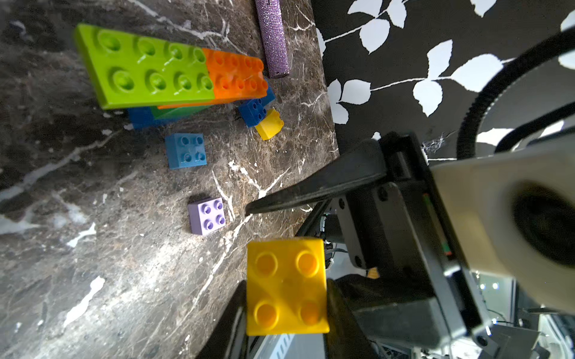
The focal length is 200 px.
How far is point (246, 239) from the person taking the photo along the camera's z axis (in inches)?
11.46

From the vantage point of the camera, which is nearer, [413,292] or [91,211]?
[413,292]

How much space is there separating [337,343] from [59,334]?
192 mm

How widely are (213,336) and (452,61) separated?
72.4 cm

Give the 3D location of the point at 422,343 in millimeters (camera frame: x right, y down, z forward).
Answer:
(62, 71, 89)

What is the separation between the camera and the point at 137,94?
101mm

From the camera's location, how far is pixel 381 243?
0.428 ft

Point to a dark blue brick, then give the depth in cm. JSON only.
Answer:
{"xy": [253, 111], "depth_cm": 29.3}

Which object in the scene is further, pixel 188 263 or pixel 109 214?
pixel 188 263

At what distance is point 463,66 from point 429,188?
61.4 centimetres

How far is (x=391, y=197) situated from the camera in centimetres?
10.9

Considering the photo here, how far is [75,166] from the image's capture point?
150mm

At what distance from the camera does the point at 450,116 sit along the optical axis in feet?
1.833

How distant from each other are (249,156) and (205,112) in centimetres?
8.8

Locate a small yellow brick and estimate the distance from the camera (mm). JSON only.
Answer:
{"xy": [269, 124], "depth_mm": 320}

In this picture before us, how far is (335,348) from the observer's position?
0.226 ft

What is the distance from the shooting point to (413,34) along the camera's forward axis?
1.766ft

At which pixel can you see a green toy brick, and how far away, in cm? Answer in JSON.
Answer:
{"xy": [174, 71], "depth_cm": 11.7}

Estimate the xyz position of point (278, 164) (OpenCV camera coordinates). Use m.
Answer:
(-0.007, -0.017, 0.371)

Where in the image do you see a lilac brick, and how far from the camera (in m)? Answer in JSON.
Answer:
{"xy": [207, 216], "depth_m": 0.218}

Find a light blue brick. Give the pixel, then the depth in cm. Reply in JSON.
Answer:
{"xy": [186, 151], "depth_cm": 20.4}

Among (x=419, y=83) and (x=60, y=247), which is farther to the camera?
(x=419, y=83)
